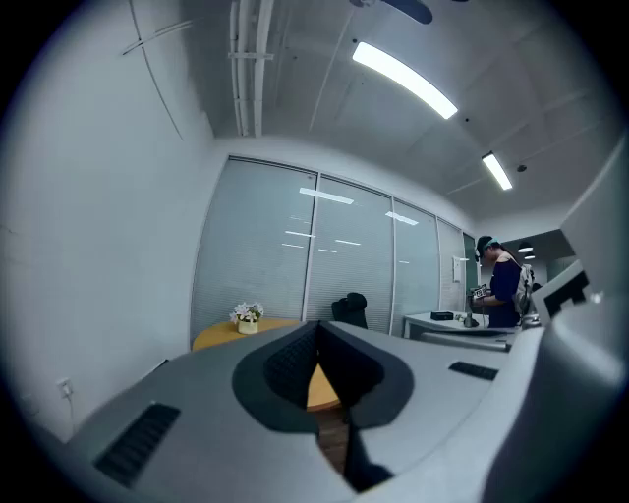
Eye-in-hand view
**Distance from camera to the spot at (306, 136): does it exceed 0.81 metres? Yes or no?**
Yes

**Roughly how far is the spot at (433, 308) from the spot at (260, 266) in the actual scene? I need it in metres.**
2.55

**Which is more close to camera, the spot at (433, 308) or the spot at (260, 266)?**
spot at (260, 266)

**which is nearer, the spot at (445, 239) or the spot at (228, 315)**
spot at (228, 315)

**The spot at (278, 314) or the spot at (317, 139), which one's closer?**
spot at (278, 314)

